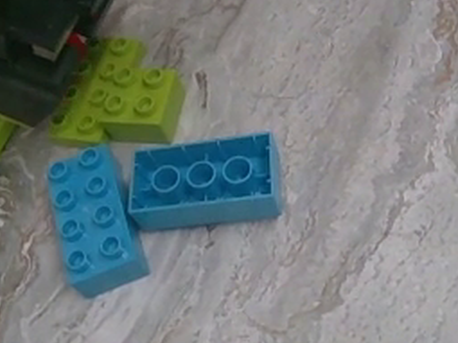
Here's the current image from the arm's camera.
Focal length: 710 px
[request] For the wide lime green brick at <139, 105> to end up at the blue brick at <218, 180>, does it shift right or left? Return JSON.
[reply] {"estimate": "right"}
[request] Taking the wide lime green brick at <139, 105> as the starting point, is the blue brick at <218, 180> up or down in the frame? Return JSON.
[reply] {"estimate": "down"}
[request] Is the blue brick at <218, 180> wider than 2 cm in width? Return JSON.
[reply] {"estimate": true}
